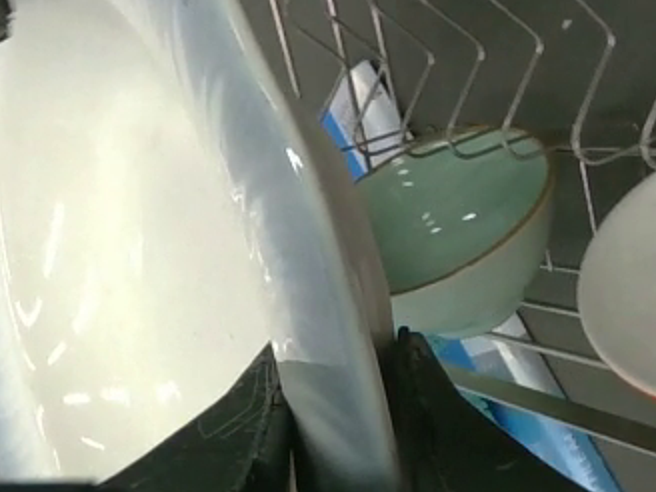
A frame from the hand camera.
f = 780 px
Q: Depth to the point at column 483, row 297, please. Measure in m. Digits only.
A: 0.325
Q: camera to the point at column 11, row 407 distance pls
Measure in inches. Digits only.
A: 9.2
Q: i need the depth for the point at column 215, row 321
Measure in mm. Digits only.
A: 190
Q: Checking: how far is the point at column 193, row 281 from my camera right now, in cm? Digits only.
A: 19.4
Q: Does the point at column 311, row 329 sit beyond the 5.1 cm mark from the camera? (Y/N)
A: Y.
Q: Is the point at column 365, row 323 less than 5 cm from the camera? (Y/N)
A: N.
